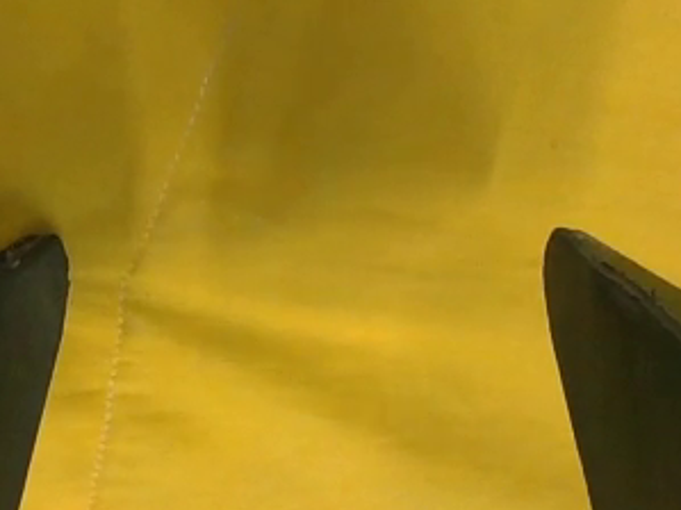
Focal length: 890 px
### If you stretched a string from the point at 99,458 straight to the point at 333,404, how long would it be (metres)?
approximately 0.046 m

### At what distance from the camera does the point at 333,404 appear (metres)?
approximately 0.177 m

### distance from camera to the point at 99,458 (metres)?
approximately 0.171 m

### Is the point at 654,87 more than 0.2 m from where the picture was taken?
no

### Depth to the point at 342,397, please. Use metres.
approximately 0.177 m

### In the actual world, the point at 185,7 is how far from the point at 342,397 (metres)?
approximately 0.085 m

